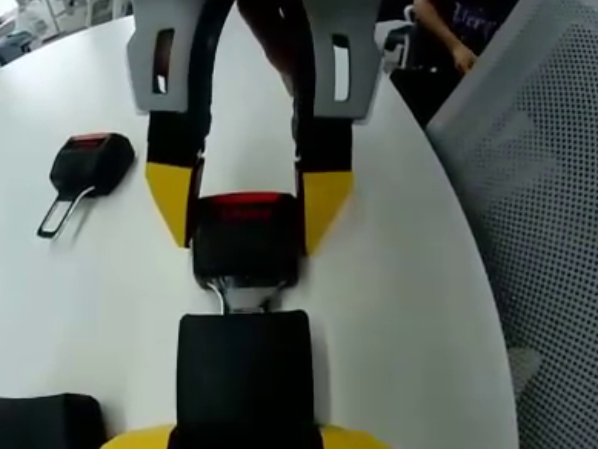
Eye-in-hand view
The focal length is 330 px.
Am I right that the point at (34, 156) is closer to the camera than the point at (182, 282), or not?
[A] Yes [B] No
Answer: B
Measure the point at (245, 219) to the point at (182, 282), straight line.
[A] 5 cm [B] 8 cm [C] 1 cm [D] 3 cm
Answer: A
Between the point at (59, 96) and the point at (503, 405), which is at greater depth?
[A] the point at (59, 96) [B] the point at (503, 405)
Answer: A
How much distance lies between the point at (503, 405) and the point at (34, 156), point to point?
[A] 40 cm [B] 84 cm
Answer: A
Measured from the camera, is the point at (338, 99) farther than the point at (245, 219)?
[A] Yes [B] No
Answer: B
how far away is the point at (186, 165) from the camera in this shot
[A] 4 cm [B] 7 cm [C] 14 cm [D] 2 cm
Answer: C
